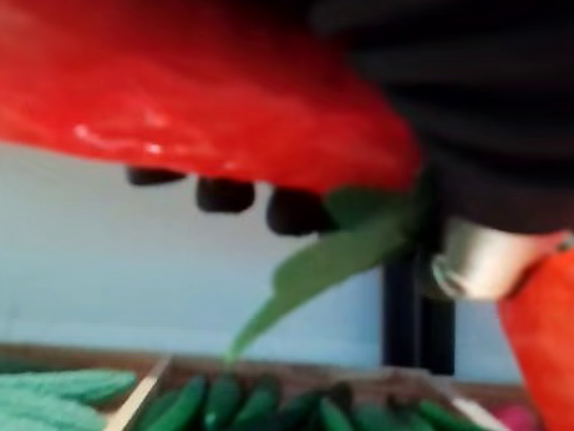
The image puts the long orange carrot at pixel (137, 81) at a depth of 70 mm.
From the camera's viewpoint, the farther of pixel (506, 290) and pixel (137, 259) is pixel (137, 259).
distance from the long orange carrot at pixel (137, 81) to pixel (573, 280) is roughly 97 mm
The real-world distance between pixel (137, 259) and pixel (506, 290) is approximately 531 mm.
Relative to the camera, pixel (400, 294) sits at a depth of 547 mm.
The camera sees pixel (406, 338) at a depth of 537 mm.
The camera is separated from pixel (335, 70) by 73 mm.
